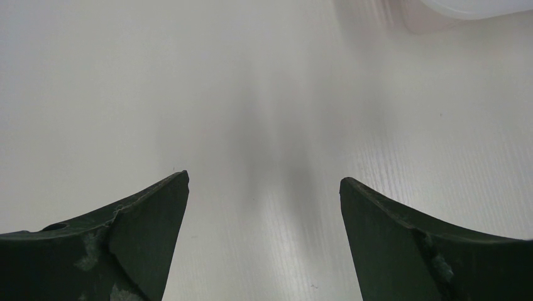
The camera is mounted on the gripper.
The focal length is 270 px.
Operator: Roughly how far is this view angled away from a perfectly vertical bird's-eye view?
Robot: 10 degrees
